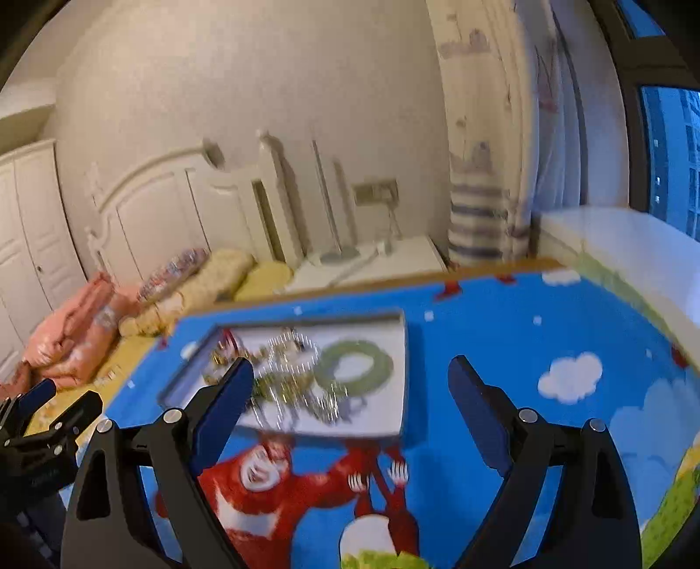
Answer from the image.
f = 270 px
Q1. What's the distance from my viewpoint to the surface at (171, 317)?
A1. That's 0.789 m.

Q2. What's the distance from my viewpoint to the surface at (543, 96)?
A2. That's 0.322 m.

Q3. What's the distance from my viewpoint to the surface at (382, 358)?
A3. That's 0.278 m.

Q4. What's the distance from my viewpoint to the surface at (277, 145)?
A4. That's 0.951 m.

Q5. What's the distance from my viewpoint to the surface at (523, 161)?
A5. That's 0.405 m.

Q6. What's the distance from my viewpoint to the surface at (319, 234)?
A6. That's 1.122 m.

